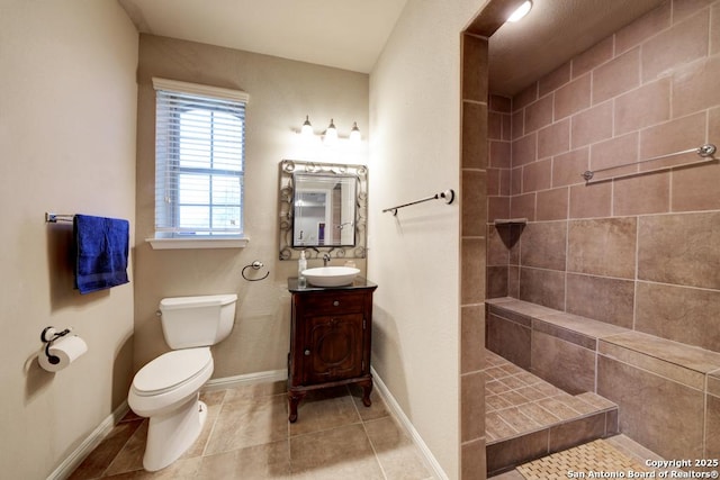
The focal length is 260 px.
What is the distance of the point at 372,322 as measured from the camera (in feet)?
7.01

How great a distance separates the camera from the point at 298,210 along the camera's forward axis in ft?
6.95

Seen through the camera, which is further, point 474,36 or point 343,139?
point 343,139

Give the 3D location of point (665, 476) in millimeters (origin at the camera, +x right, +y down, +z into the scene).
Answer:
(1443, 1116, 1230)

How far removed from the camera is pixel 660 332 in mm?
1604

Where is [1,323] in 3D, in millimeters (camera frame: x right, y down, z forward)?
(-1359, 316, 988)

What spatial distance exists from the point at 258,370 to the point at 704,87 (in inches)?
133

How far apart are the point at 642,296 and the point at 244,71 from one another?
324 cm

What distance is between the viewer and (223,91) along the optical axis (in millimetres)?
1951

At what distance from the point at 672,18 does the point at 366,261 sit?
2.48 meters

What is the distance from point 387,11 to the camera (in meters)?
1.67

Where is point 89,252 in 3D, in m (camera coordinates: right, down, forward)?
(-1.36, 0.06, 1.31)

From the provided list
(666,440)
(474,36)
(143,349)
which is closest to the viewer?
(474,36)

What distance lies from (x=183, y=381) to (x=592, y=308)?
2.76 meters

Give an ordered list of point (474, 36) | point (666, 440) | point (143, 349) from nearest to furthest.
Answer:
point (474, 36)
point (666, 440)
point (143, 349)

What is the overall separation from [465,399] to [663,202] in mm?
1788

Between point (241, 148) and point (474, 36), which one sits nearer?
point (474, 36)

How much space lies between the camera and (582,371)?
1705 mm

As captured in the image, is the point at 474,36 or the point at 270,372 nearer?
the point at 474,36

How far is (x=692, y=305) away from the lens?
4.87 feet

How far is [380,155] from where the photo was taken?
6.66 ft

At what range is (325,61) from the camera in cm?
215

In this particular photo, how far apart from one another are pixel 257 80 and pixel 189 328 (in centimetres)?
192
